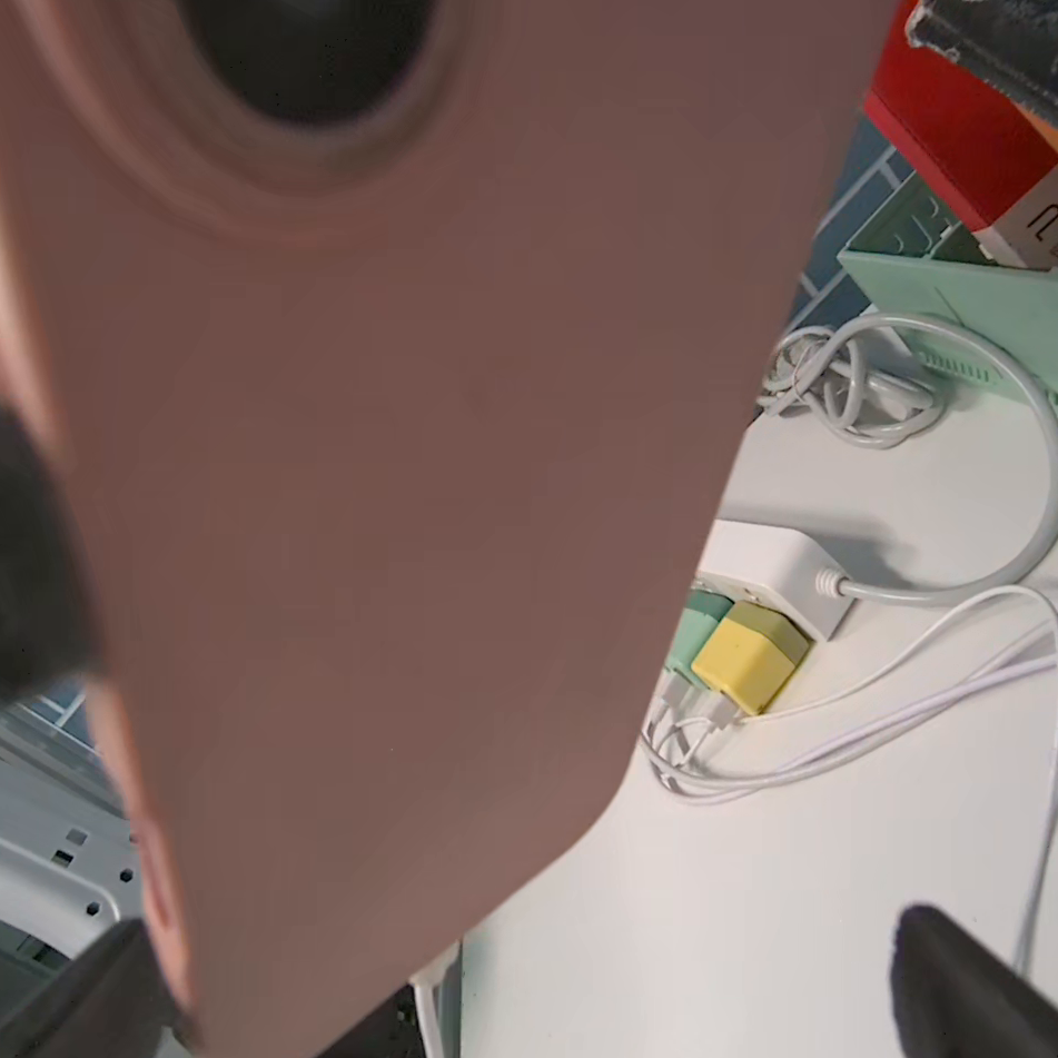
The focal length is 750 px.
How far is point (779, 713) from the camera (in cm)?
35.6
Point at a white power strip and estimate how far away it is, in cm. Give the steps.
Location: (765, 565)
Opposite edges: (761, 606), (798, 532)
Apparent size = √((798 - 761)² + (606 - 532)²) = 83 px
Actual size ≈ 3.8 cm
Depth = focal length × actual size / apparent size = 750 × 3.8 / 83 = 34.3 cm
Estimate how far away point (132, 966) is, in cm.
8.7
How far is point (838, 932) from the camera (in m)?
0.274
